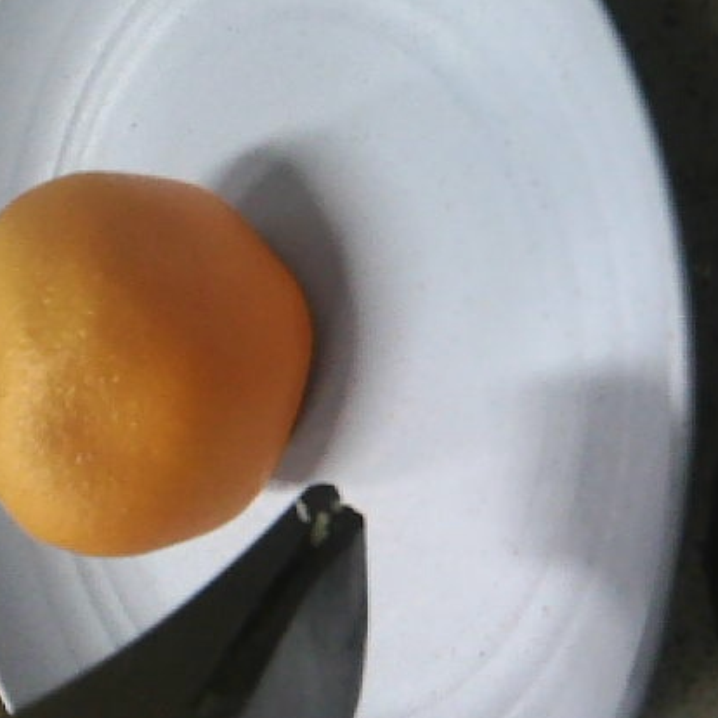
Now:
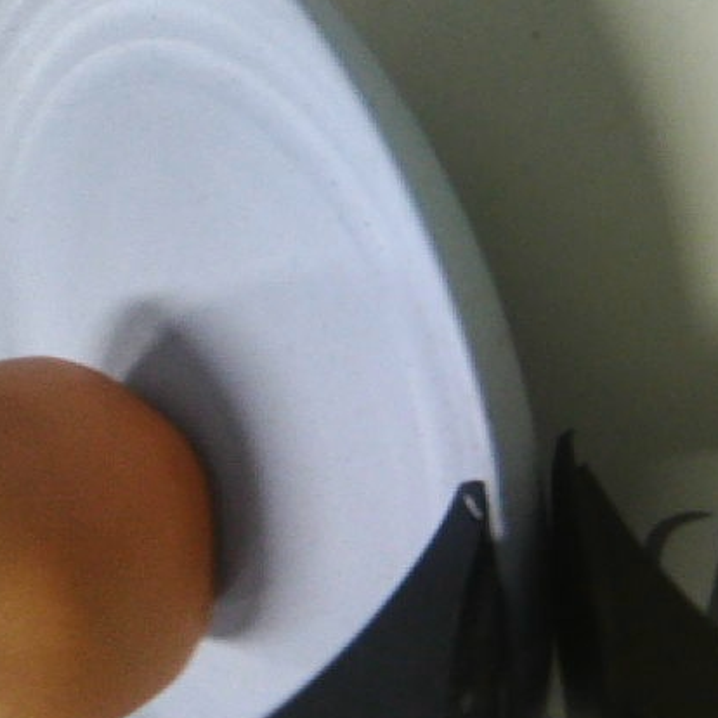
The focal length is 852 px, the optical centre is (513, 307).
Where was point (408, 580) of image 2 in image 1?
on the gripper
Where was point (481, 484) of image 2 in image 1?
on the gripper
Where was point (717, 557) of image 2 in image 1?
out of view
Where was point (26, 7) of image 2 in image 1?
out of view
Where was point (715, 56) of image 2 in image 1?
out of view
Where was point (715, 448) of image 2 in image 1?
out of view
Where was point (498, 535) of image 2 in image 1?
on the gripper
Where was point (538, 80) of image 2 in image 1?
out of view
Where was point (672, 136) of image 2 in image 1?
out of view
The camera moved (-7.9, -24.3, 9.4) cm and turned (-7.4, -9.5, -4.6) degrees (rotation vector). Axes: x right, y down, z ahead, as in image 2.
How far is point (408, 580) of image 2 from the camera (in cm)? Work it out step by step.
In image 1: it moves with the camera, so can't triangulate
Estimated depth ~ 8.6 cm
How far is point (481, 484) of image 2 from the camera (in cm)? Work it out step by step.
In image 1: it moves with the camera, so can't triangulate
Estimated depth ~ 10.9 cm
